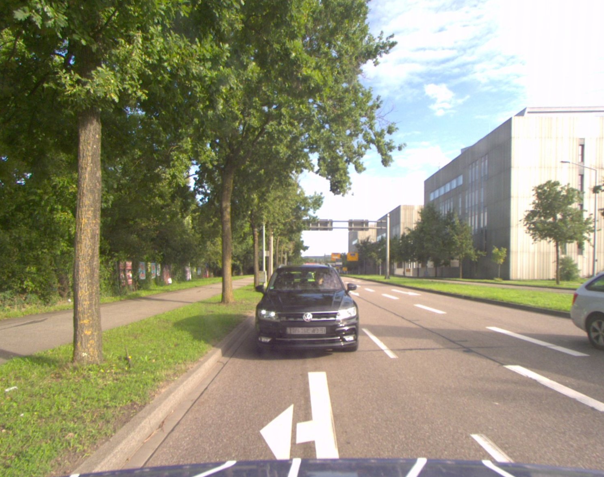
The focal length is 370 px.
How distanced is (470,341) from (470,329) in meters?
1.59

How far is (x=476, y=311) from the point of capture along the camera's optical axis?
13.4 m

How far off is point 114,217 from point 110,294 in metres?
4.71

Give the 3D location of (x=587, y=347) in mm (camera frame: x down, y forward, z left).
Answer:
(1991, 6596, -5145)

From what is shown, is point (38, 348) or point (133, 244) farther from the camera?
point (133, 244)

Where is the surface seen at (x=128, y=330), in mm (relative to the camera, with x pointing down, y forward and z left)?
(2306, 8931, 4322)

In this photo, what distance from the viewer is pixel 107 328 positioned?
9197 millimetres

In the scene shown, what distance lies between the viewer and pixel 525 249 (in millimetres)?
53440

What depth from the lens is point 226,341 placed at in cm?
774

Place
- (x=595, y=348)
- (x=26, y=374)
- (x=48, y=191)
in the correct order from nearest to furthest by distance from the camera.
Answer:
1. (x=26, y=374)
2. (x=595, y=348)
3. (x=48, y=191)

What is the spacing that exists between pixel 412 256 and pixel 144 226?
62.8 m

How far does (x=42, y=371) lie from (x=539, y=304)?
14.9 metres

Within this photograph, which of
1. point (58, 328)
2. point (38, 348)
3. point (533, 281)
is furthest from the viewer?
point (533, 281)

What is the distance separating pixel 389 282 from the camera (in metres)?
32.5

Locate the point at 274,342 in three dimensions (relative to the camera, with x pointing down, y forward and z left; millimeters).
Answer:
(1688, 5842, 465)

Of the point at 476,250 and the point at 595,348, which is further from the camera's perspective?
the point at 476,250

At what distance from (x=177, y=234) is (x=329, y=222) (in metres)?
19.0

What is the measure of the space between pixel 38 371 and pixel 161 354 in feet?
6.06

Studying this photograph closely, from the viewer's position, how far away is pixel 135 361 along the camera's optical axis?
19.3 ft

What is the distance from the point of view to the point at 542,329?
943 centimetres

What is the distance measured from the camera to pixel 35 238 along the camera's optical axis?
11.3 metres

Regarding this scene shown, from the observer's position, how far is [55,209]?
11630 mm

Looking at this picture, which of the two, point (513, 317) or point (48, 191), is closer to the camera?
point (48, 191)
